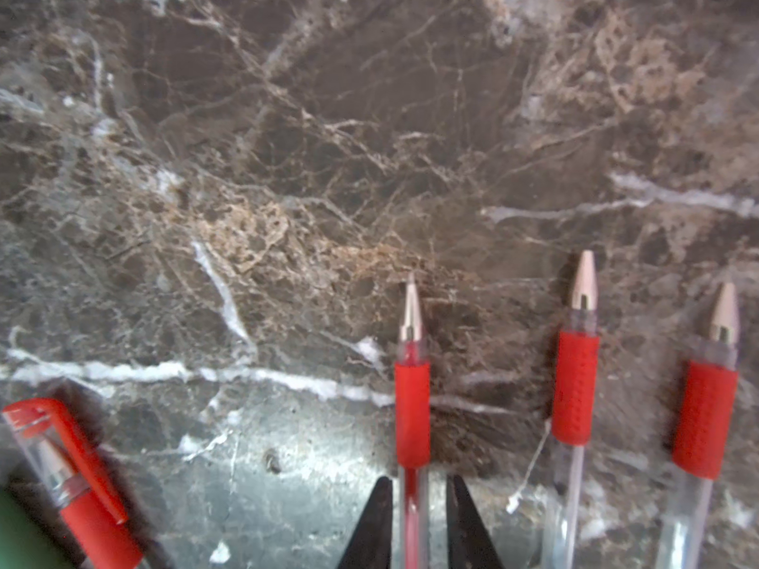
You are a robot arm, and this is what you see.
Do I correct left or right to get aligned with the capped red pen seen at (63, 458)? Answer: left
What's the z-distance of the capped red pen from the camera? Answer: ~10.7 cm
